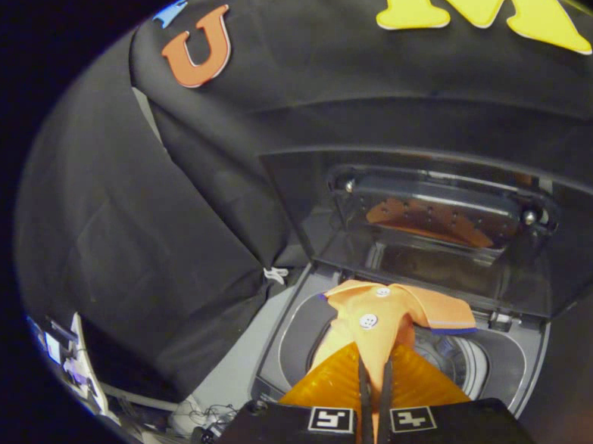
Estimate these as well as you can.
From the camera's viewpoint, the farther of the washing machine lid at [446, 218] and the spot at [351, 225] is the spot at [351, 225].
